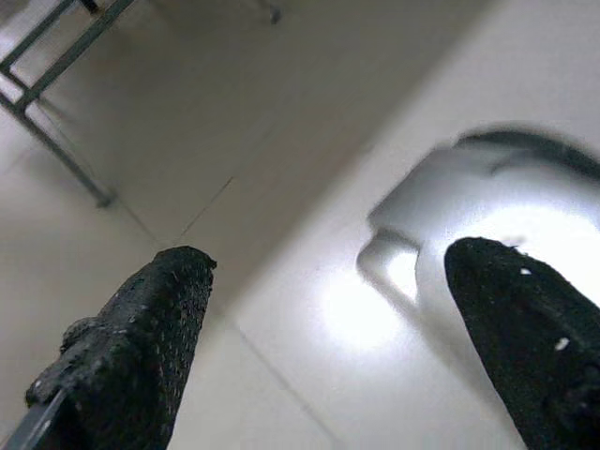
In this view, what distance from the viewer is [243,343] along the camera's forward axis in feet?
1.560

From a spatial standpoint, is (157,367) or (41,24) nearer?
(157,367)

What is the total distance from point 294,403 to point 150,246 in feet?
1.147

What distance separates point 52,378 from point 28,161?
1.080m

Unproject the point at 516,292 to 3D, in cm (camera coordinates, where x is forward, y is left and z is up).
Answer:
(7.1, -4.0, -1.3)

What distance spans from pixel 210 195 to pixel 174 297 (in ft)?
1.824

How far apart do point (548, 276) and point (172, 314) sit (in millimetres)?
71

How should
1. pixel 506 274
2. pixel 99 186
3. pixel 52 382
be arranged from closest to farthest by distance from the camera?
pixel 52 382
pixel 506 274
pixel 99 186

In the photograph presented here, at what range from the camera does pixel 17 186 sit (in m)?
0.873

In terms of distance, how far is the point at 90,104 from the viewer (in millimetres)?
887

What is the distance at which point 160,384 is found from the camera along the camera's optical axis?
64mm

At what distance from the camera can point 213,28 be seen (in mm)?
800

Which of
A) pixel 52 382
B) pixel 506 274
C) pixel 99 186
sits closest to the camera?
pixel 52 382

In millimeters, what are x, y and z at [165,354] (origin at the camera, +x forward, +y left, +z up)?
(66, 25, -23)

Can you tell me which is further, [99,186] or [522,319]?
[99,186]

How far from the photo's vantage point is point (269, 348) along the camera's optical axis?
18.16 inches

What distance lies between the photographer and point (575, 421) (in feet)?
0.191

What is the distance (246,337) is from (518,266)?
17.36 inches

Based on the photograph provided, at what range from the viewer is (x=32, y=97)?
71.1 centimetres

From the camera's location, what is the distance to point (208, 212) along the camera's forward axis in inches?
23.49

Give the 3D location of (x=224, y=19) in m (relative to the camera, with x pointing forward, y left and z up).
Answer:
(0.796, 0.171, 0.435)

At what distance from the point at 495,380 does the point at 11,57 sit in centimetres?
113.9

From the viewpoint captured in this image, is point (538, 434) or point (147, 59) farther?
point (147, 59)
